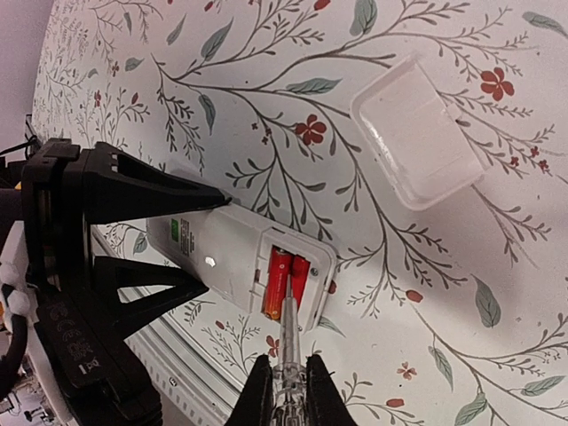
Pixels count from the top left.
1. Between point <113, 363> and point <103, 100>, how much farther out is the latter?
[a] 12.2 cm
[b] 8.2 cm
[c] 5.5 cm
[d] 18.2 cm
d
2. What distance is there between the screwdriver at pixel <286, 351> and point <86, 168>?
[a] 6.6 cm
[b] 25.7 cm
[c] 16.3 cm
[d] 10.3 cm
d
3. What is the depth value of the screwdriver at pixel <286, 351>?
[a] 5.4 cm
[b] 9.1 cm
b
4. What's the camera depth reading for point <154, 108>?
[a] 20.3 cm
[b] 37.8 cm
a
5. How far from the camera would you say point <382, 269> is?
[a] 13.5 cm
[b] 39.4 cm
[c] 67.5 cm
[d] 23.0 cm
a
